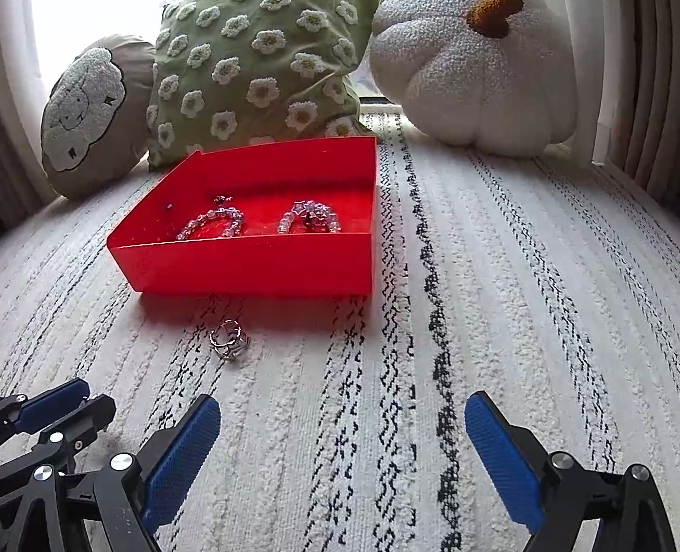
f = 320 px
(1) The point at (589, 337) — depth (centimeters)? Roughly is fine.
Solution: Estimated at 17 cm.
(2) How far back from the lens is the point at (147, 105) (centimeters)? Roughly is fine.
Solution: About 45 cm from the camera.
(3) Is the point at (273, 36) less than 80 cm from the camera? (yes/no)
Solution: yes
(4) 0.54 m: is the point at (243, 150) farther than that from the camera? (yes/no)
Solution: no
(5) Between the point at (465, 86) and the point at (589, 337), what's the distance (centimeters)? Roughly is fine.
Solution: About 32 cm.
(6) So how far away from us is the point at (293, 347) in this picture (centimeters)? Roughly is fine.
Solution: The point at (293, 347) sits about 19 cm away.
